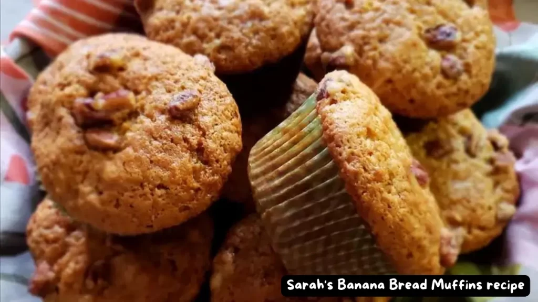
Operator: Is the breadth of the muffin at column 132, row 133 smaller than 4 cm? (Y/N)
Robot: N
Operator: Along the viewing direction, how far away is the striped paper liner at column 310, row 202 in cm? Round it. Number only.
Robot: 27
